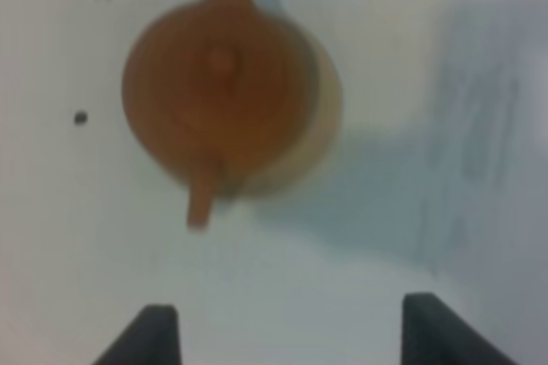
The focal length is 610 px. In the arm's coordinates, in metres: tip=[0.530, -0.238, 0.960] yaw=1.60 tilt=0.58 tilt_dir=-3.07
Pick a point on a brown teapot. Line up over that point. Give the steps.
Brown teapot: pixel (216, 98)
Going straight down, the gripper lands at: (263, 299)
Error right in the picture ~ -0.021 m
Error up in the picture ~ 0.090 m
Picture right, in the arm's axes = (cos(yaw), sin(yaw)) = (cos(1.60), sin(1.60)) = (-0.029, 1.000)
Picture up, in the arm's axes = (-sin(yaw), cos(yaw)) = (-1.000, -0.029)
Move = error right * picture right + error up * picture up = -0.021 * (-0.029, 1.000) + 0.090 * (-1.000, -0.029) = (-0.089, -0.024) m
Goal = tip + move = (0.530, -0.238) + (-0.089, -0.024) = (0.441, -0.262) m
Distance to move = sqrt((-0.089)**2 + (-0.024)**2) = 0.092 m
Lined up before the move (within 0.02 m)? 0.092 >= 0.02, so no
